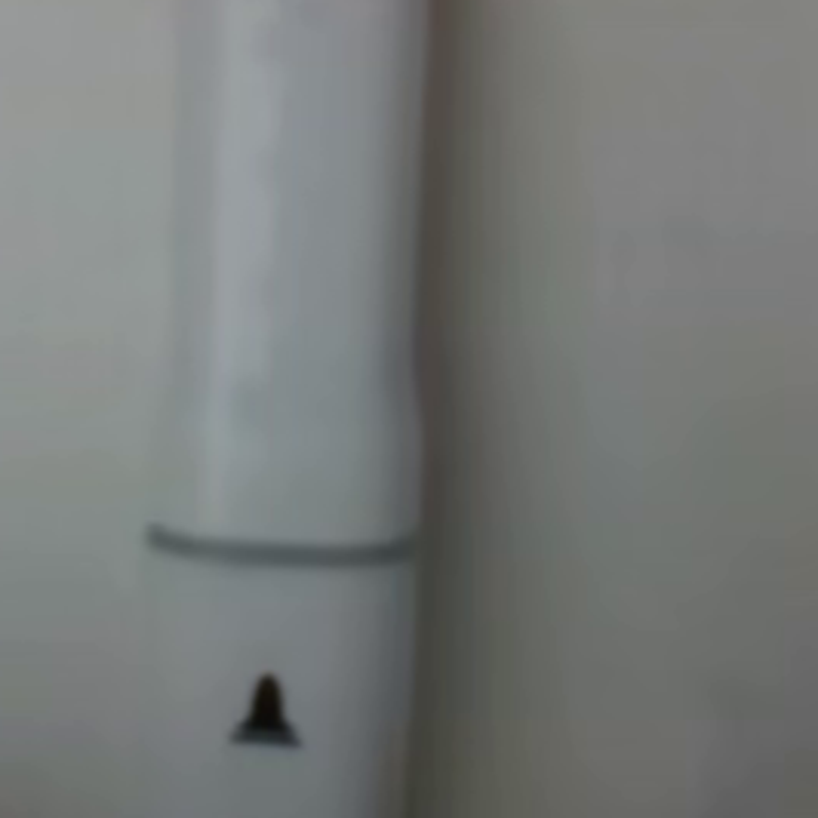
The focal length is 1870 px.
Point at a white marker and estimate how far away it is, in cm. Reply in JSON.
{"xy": [284, 662], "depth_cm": 11.0}
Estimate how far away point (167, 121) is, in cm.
11.7
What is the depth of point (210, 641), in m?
0.111
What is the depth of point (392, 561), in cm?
10.9
